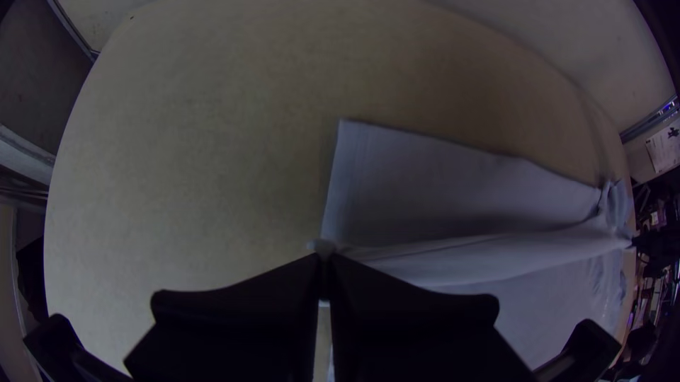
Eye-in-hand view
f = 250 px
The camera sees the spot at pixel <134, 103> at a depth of 16 cm.
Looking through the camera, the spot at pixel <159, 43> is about 17 cm away.
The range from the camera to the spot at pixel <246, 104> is 16 cm.
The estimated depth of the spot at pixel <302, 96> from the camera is 17 cm.
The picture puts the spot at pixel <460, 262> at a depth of 14 cm.
